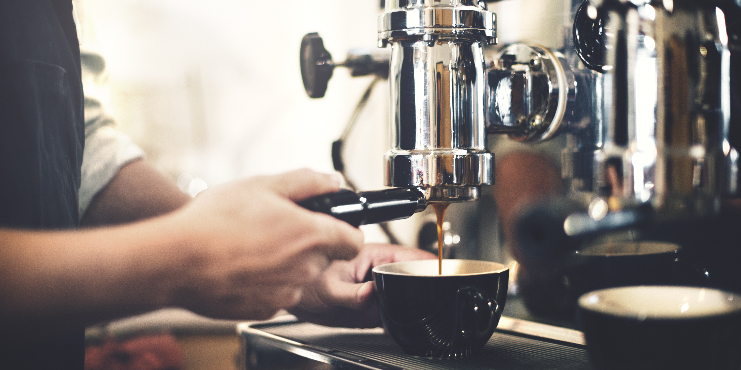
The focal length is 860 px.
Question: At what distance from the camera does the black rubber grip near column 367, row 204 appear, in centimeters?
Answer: About 53.0 centimeters.

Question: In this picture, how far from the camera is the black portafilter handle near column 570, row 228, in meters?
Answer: That's 0.688 meters.

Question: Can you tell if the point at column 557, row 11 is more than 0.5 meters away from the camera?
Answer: yes

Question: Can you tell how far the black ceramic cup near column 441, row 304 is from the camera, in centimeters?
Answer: The camera is 57.9 centimeters from the black ceramic cup near column 441, row 304.

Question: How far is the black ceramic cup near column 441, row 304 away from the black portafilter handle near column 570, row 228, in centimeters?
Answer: Roughly 16.3 centimeters.

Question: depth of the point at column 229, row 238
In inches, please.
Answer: 19.3 inches.

